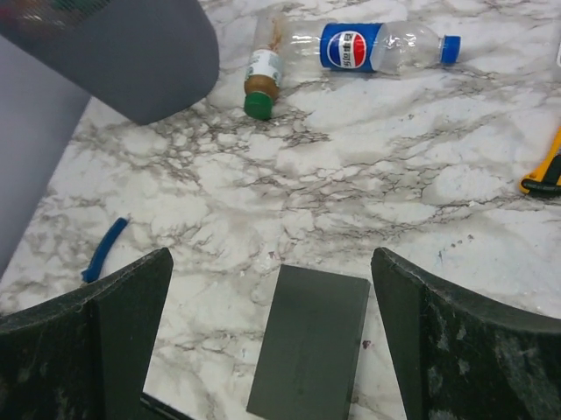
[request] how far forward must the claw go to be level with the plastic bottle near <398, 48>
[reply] 36.5cm.
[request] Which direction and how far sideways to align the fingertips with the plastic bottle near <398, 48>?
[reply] Right: 15.7cm.
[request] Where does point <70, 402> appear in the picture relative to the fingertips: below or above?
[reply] Below.
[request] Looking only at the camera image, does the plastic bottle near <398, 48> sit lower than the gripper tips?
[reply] No.
